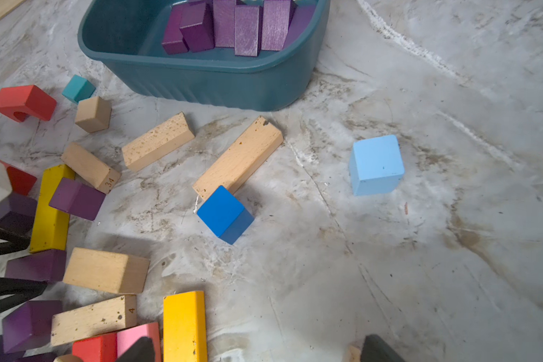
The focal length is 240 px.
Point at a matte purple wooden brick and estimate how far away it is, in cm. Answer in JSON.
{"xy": [27, 324], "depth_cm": 20.0}
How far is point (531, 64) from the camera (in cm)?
19.1
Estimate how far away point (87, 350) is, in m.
0.181
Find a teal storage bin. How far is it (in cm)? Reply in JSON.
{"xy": [212, 77], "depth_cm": 20.2}
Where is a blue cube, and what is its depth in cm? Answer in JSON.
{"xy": [222, 212], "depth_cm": 18.5}
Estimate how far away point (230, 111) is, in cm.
25.0
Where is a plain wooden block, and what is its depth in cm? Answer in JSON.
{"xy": [172, 134], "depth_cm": 24.1}
